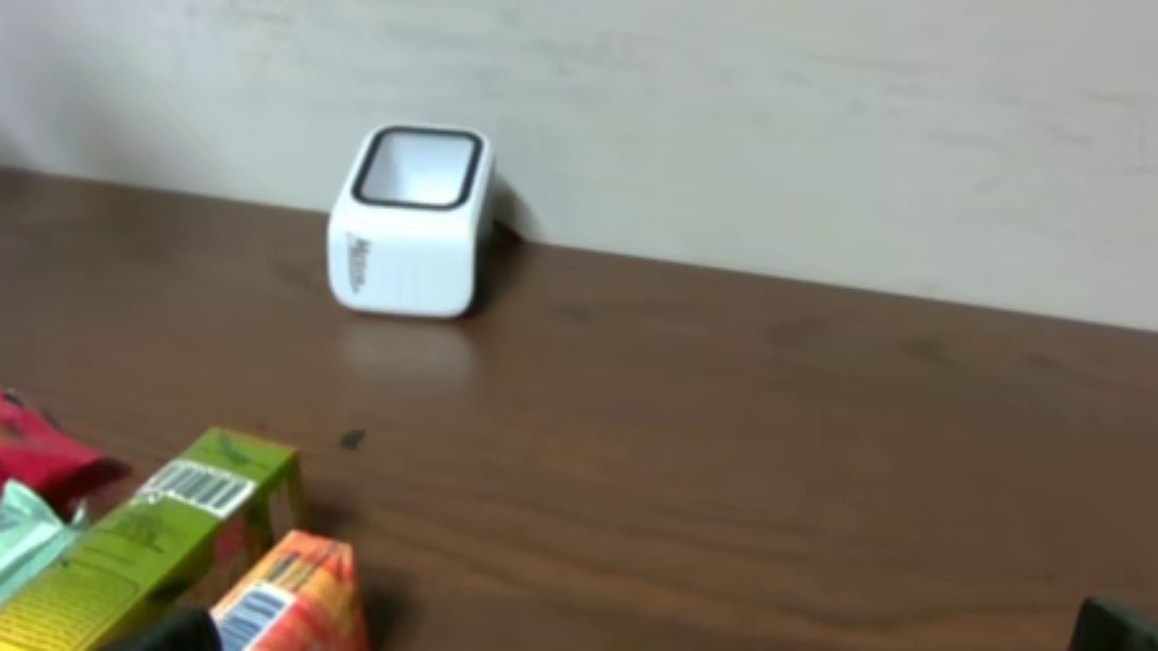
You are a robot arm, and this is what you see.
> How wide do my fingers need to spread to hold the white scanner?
about 3.5 in
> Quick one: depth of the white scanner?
about 19.1 in
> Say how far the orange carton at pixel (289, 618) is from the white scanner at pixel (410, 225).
about 11.6 in
